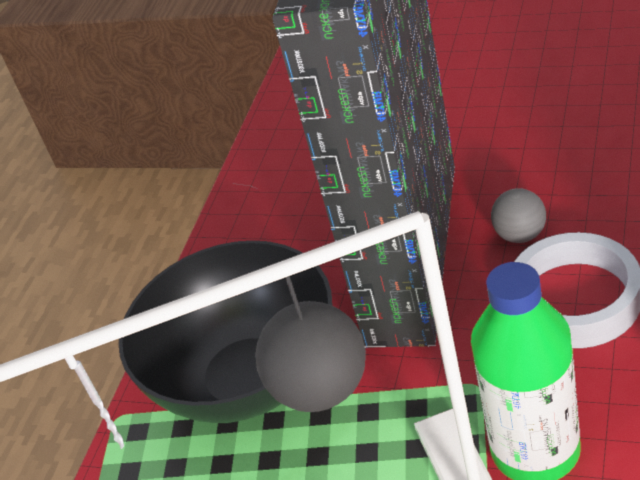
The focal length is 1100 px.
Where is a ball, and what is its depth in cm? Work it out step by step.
Pixel: (518, 215)
Endpoints: (491, 215), (545, 215)
Span in the image = 545 - 491 = 54 px
True span ~ 4.1 cm
Distance = focal length * true span / span in the image = 1100 * 4.1 / 54 = 83.5 cm
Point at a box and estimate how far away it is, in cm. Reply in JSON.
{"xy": [375, 147], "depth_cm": 68.7}
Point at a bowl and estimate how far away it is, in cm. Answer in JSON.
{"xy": [213, 333], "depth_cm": 85.7}
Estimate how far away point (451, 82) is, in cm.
104.7
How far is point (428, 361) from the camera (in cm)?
80.3
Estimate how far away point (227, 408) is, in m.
0.737
